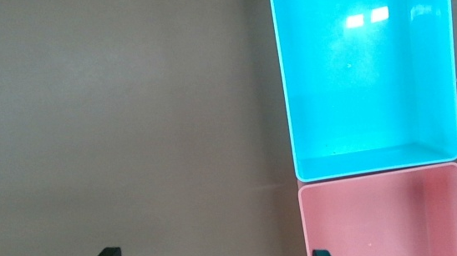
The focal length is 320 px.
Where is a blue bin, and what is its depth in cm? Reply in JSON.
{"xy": [362, 8], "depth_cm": 53.1}
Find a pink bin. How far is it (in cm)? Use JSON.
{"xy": [392, 226], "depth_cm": 58.2}
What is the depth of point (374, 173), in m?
0.479
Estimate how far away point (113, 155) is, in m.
0.595
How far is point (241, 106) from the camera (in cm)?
56.7
